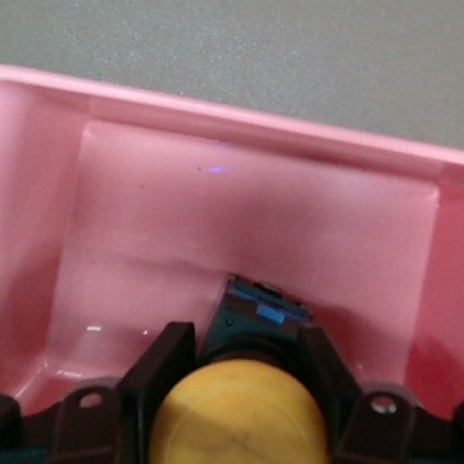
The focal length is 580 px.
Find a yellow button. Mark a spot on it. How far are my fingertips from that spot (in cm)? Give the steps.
Where the fingertips would meet: pixel (250, 357), depth: about 16.4 cm
Yellow button: pixel (240, 435), depth: about 11.9 cm
Forward = object depth - fingertip depth = 11.9 - 16.4 = -4.5 cm
Right of the fingertips: about 0.1 cm
Down from the fingertips: about 0.0 cm
Straight-line distance = sqrt(forward^2 + right^2 + down^2) = sqrt((-4.5)^2 + 0.1^2 + 0.0^2) = 4.5 cm
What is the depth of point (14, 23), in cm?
19.3
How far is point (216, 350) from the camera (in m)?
0.140
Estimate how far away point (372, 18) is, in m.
0.204
